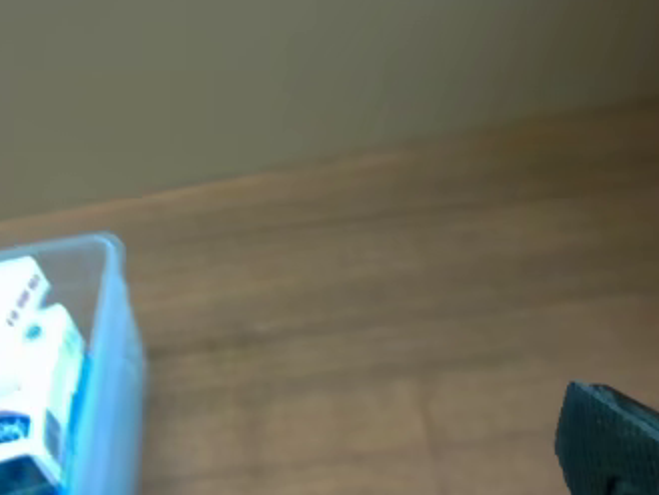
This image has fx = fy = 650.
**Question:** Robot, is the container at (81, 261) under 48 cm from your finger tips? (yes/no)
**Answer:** yes

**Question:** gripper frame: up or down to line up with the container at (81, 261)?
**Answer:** down

